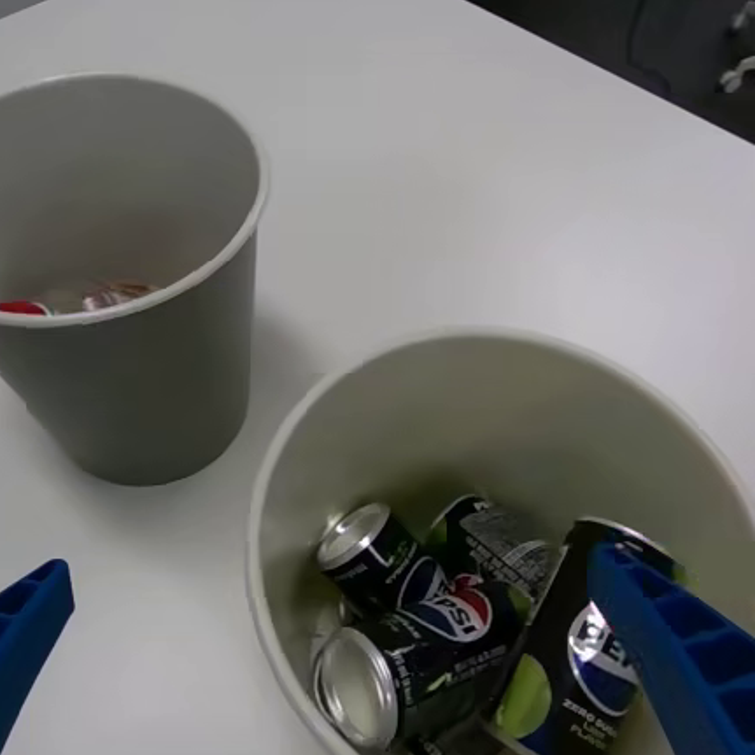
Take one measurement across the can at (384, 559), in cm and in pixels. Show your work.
Actual size ~ 5.0 cm
Edges: (343, 593), (412, 536)
Size in pixels = sqrt((412 - 343)**2 + (593 - 536)**2) = 89 px
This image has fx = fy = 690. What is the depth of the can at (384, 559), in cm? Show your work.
Distance = focal length * actual size / size in pixels = 690 * 5.0 / 89 = 38.8 cm
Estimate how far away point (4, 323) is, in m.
0.32
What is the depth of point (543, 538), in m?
0.41
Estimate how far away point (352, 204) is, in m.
0.72
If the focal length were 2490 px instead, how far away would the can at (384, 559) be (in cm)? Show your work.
Distance = focal length * actual size / size in pixels = 2490 * 5.0 / 89 = 139.9 cm
